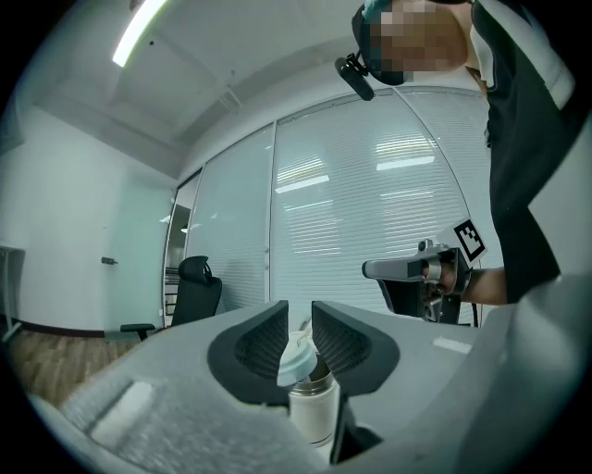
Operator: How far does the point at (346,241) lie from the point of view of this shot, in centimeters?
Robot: roughly 66.3 cm
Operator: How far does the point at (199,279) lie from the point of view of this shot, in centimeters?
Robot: roughly 71.1 cm
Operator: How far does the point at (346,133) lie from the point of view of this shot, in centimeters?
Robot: roughly 80.0 cm
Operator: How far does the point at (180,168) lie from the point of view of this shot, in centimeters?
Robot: roughly 195.6 cm
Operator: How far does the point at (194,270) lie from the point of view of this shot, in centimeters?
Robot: roughly 73.2 cm
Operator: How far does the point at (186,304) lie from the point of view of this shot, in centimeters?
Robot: roughly 71.6 cm
